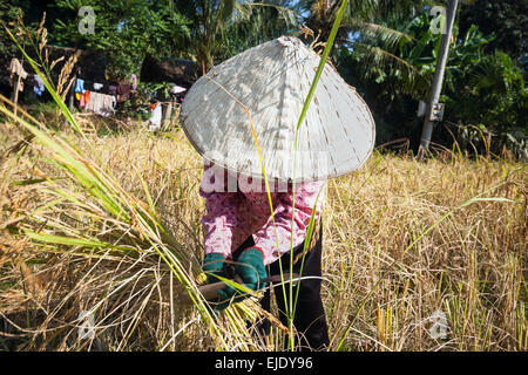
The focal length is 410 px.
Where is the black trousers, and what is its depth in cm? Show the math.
Position in the image: (305, 299)
Edge pixels: (288, 252), (311, 349)
Size in the image = √((311 - 288)² + (349 - 252)²) = 100 px
True size ≈ 30.3 cm
Depth = focal length × true size / size in the image = 410 × 30.3 / 100 = 124.2 cm
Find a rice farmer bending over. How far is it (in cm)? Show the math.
Position in the image: (290, 165)
Edge pixels: (266, 332), (271, 41)
Size in the image = √((271 - 266)² + (332 - 41)²) = 291 px
True size ≈ 71.0 cm
Depth = focal length × true size / size in the image = 410 × 71.0 / 291 = 100.0 cm
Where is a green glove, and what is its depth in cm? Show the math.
Position in the image: (246, 275)
Edge pixels: (220, 309), (262, 253)
Size in the image = √((262 - 220)² + (309 - 253)²) = 70 px
True size ≈ 16.4 cm
Depth = focal length × true size / size in the image = 410 × 16.4 / 70 = 96.1 cm
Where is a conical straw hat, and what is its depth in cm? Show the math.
Position in the image: (278, 116)
Edge pixels: (184, 100), (372, 133)
Size in the image = √((372 - 184)² + (133 - 100)²) = 191 px
True size ≈ 45.4 cm
Depth = focal length × true size / size in the image = 410 × 45.4 / 191 = 97.5 cm
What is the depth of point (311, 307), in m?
1.232
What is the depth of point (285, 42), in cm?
98.7
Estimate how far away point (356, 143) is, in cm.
100.5
